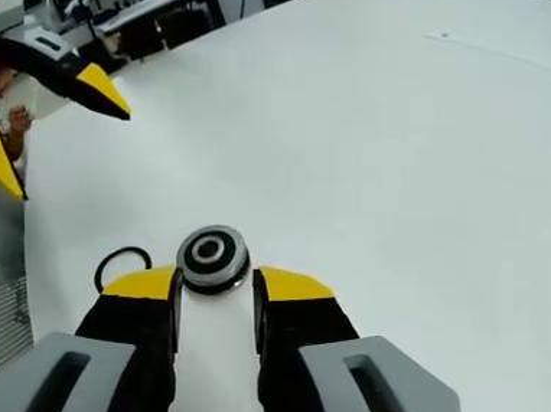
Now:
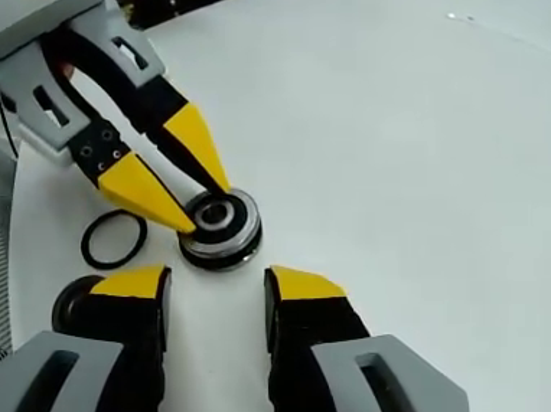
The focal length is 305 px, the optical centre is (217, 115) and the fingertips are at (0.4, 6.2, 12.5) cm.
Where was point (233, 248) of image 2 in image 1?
[225, 276]
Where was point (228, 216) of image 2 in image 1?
[219, 250]
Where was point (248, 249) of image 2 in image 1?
[238, 276]
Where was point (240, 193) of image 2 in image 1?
[229, 230]
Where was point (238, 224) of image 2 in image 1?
[228, 256]
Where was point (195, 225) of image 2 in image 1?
[192, 259]
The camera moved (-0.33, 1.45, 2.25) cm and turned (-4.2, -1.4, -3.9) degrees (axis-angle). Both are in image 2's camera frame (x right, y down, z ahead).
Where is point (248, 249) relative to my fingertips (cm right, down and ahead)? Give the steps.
In image 1: (238, 276)
Lens distortion: too large to triangulate
Depth by eye ≈ 13.2 cm
Right of the camera ≈ 1.5 cm
Down from the camera ≈ 6.3 cm
Offset = (right, down, depth) − fingertips = (1.5, 6.3, 13.2) − (0.4, 6.2, 12.5) = (1.1, 0.1, 0.7) cm
Between the fingers? maybe
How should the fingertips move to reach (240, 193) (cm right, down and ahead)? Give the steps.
In image 1: (229, 230)
Lens distortion: too large to triangulate
Depth by eye ≈ 14.7 cm
Right of the camera = (x − centre x) × depth / focal length = (240 − 217) × 14.7 / 305 = 1.1 cm
Down from the camera = (y − centre y) × depth / focal length = (193 − 115) × 14.7 / 305 = 3.8 cm
Offset = (right, down, depth) − fingertips = (1.1, 3.8, 14.7) − (0.4, 6.2, 12.5) = (0.7, -2.4, 2.2) cm
Between the fingers? no
